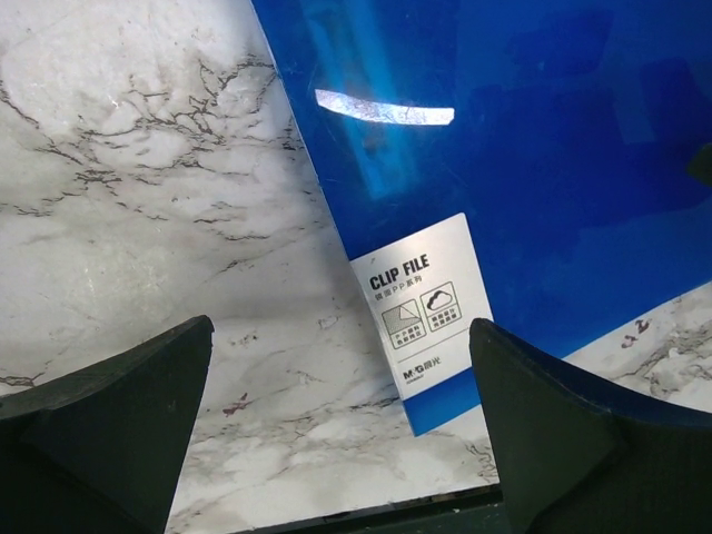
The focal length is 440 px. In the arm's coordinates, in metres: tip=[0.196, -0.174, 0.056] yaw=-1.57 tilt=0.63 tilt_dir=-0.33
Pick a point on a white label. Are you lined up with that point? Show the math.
White label: at (421, 283)
Going straight down, the gripper lands at: (319, 285)
Offset right in the picture ≈ 0.040 m
Offset up in the picture ≈ 0.004 m
Picture right, in the arm's axes = (cos(yaw), sin(yaw)) = (cos(-1.57), sin(-1.57)) = (0.001, -1.000)
Picture up, in the arm's axes = (-sin(yaw), cos(yaw)) = (1.000, 0.001)
Move = offset right × picture right + offset up × picture up = 0.040 × (0.001, -1.000) + 0.004 × (1.000, 0.001) = (0.004, -0.040) m
Goal = tip + move = (0.196, -0.174) + (0.004, -0.040) = (0.200, -0.214) m
Distance to move = √(0.004² + (-0.040)²) = 0.040 m
Lined up (within 0.02 m)? 0.040 ≥ 0.02, so no
